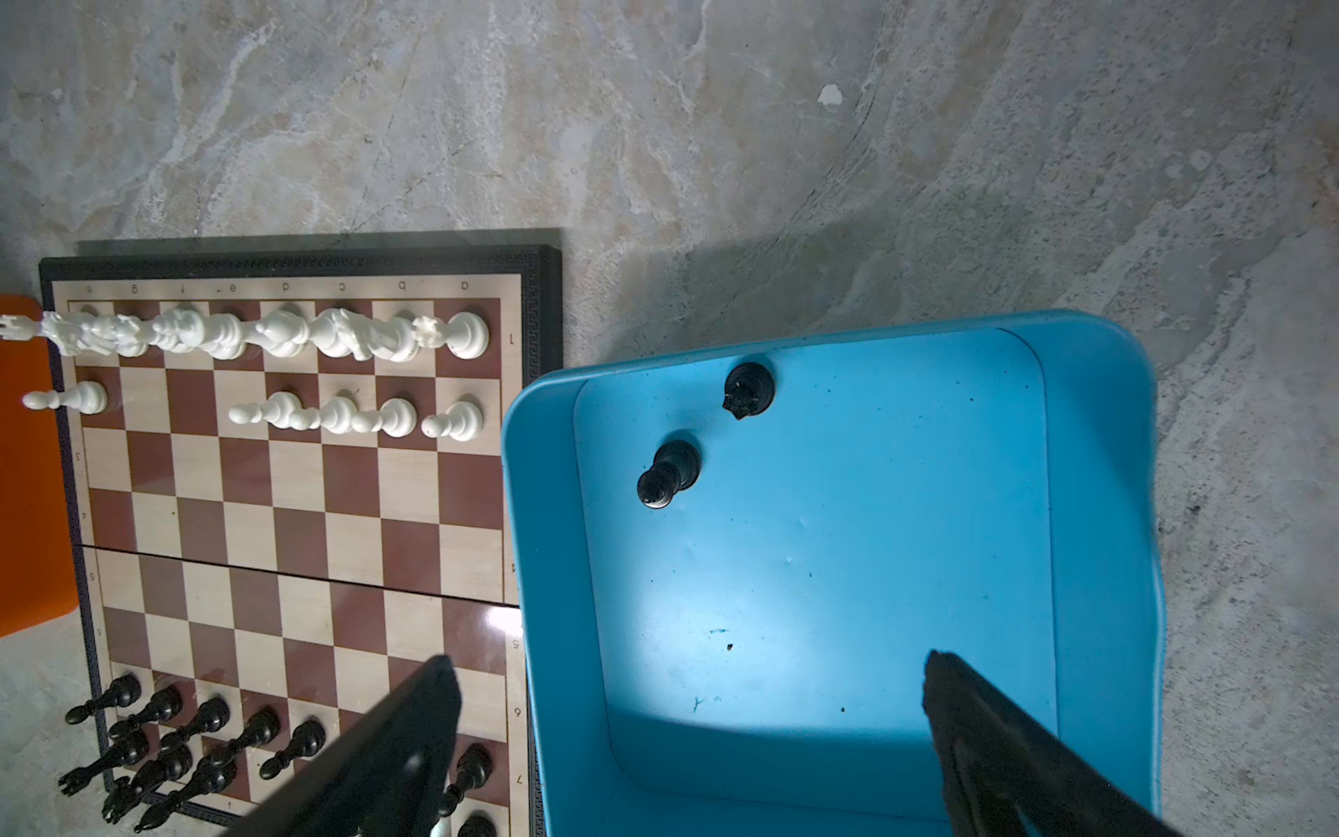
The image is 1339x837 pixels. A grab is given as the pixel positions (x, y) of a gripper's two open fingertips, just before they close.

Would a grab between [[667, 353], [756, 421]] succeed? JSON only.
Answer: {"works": false, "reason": "misses"}

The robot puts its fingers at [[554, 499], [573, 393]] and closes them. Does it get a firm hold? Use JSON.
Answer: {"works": false, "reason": "misses"}

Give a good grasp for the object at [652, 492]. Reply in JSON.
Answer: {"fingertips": [[627, 465], [716, 473]]}

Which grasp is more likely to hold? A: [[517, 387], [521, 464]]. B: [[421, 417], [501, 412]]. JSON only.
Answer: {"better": "B", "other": "misses"}

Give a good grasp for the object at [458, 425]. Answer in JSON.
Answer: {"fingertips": [[439, 377], [483, 462]]}

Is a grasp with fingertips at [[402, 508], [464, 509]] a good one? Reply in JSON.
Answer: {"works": false, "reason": "misses"}

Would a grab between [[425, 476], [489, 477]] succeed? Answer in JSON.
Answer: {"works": false, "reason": "misses"}

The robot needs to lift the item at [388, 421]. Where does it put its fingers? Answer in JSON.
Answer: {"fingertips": [[356, 402], [433, 430]]}

